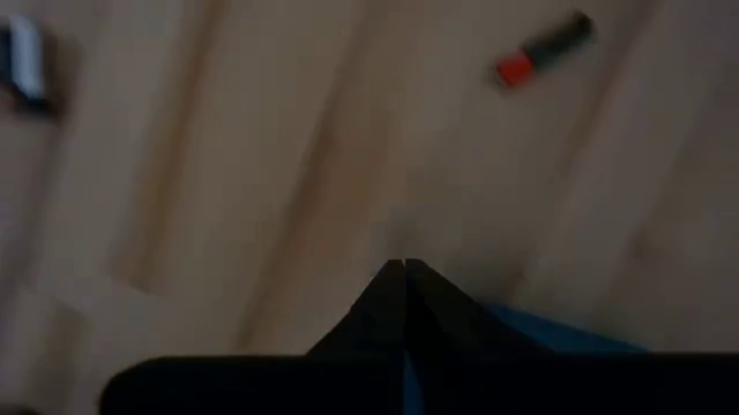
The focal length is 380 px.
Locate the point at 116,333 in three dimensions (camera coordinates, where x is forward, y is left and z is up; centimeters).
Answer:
(22.5, 15.6, -7.5)

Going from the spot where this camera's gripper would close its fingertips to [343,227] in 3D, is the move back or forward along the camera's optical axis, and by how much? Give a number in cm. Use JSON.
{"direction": "forward", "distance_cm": 10.1}

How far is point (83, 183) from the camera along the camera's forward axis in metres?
0.215

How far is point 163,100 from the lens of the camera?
8.13 inches

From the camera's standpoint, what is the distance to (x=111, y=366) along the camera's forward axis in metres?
0.228

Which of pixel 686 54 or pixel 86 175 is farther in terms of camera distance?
pixel 86 175

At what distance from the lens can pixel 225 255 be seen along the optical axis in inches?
8.50

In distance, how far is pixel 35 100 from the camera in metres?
0.204

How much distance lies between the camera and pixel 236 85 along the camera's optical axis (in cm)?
20.4

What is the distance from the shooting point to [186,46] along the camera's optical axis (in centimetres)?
20.2

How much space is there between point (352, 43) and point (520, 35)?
0.287ft

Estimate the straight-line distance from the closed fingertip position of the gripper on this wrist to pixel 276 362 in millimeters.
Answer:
77

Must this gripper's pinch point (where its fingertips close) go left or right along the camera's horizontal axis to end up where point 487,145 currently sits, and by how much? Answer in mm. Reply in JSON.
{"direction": "right", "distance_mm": 52}

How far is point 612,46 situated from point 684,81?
0.041m

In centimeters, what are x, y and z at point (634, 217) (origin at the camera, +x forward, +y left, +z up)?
(20.2, -14.3, -0.3)

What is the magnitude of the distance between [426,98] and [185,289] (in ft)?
0.581

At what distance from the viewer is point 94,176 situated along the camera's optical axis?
0.702 feet

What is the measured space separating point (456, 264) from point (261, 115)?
0.447 ft

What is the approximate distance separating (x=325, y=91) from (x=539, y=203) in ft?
0.432

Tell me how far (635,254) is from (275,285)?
203 millimetres

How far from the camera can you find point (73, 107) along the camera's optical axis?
0.210 metres

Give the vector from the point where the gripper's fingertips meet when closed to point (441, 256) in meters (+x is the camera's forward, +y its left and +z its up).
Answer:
(0.100, -0.029, -0.006)

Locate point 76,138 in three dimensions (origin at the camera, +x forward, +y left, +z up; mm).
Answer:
(212, 169, 41)
